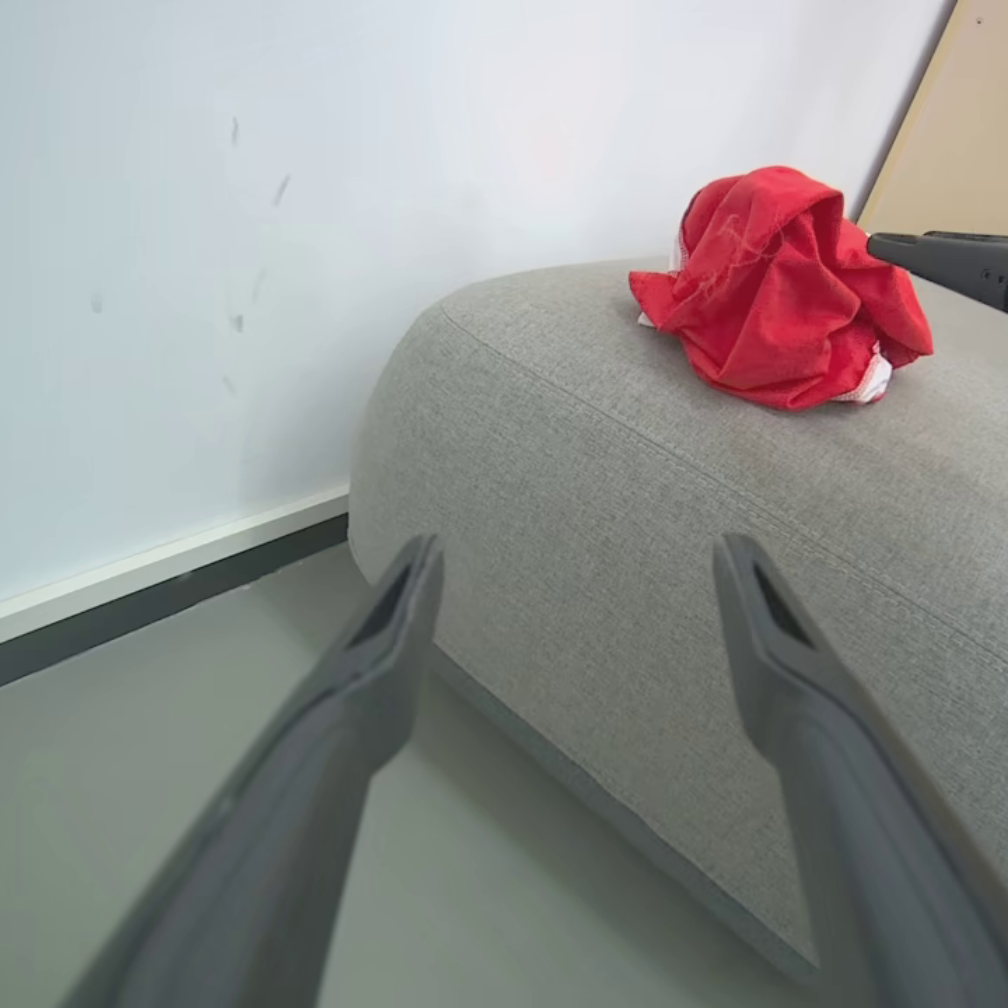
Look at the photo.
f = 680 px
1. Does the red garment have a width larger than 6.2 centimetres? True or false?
True.
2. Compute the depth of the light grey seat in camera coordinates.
36.4 centimetres.
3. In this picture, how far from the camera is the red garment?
36.5 centimetres.
